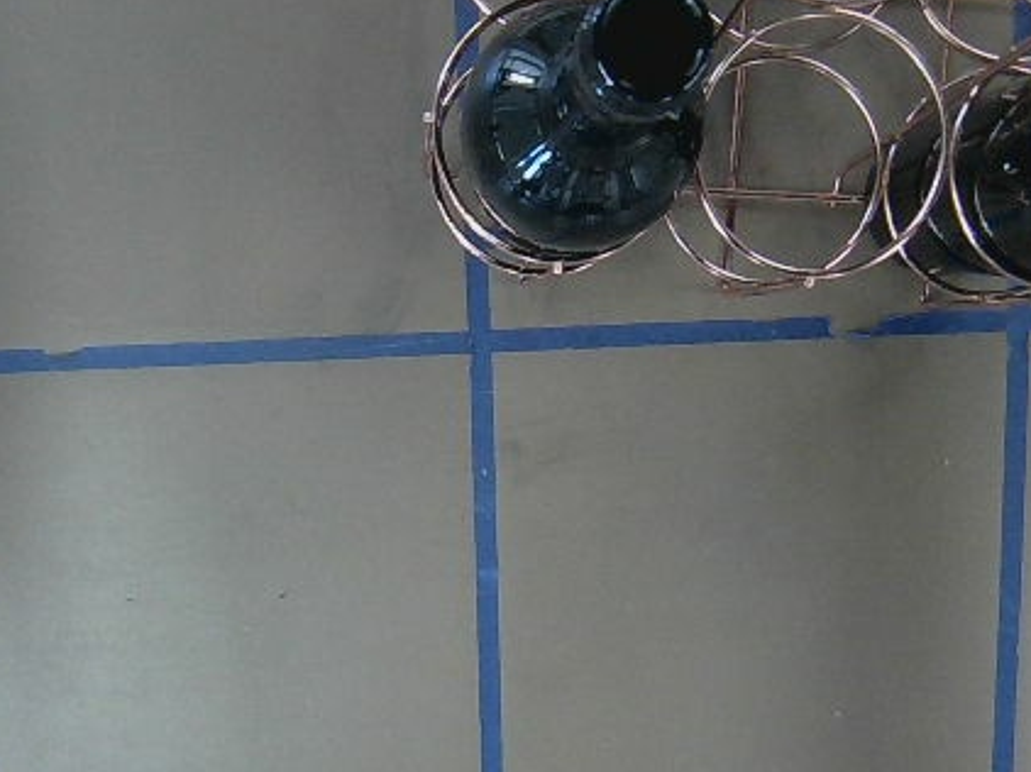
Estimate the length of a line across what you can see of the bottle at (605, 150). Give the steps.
Real size ≈ 6.8 cm
Opposite edges: (561, 0), (631, 237)
Size in the image = √((631 − 561)² + (237 − 0)²) = 247 px
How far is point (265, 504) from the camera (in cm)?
50.1
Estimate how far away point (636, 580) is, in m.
0.509
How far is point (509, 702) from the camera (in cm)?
51.6
